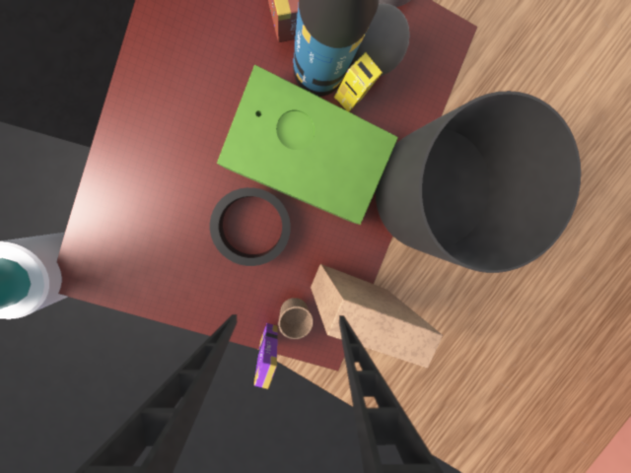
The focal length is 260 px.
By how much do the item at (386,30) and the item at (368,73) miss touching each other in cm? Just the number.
1.0
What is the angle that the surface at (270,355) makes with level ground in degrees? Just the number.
90
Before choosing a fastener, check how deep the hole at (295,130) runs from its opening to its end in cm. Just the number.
0.4
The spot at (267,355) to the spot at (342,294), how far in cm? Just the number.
11.7
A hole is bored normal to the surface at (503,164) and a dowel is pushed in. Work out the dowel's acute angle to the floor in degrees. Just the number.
1
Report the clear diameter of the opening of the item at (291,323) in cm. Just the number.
4.0
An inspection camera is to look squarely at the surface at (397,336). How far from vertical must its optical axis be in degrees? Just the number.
0
